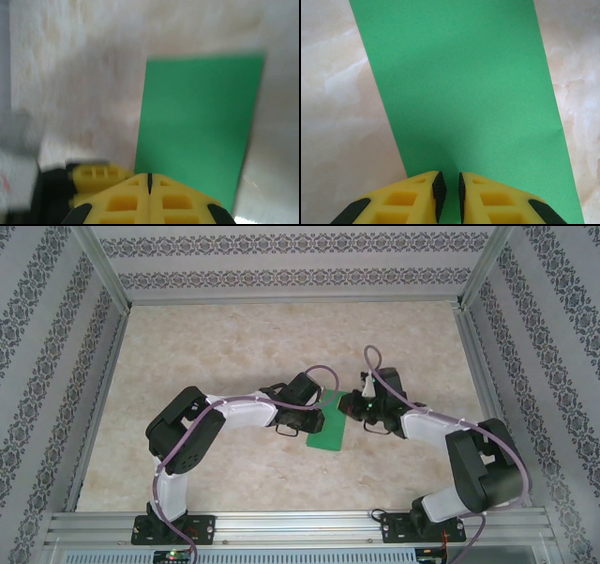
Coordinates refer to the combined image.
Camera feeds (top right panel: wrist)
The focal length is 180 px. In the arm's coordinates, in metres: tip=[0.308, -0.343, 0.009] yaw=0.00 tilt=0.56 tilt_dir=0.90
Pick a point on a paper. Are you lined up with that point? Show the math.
Paper: at (460, 93)
Spot straight below the gripper: (448, 180)
Gap right in the picture ≈ 0.006 m
Gap up in the picture ≈ 0.045 m
Picture right, in the arm's axes = (cos(yaw), sin(yaw)) = (cos(0.00), sin(0.00)) = (1.000, 0.000)
Picture up, in the arm's axes = (-sin(yaw), cos(yaw)) = (0.000, 1.000)
Move = gap right · picture right + gap up · picture up = 0.006 · (1.000, 0.000) + 0.045 · (0.000, 1.000) = (0.006, 0.045) m
Target = tip + move = (0.308, -0.343) + (0.006, 0.045) = (0.314, -0.298) m
Length of the move = √(0.006² + 0.045²) = 0.045 m
Lined up (within 0.02 m)? 0.045 ≥ 0.02, so no
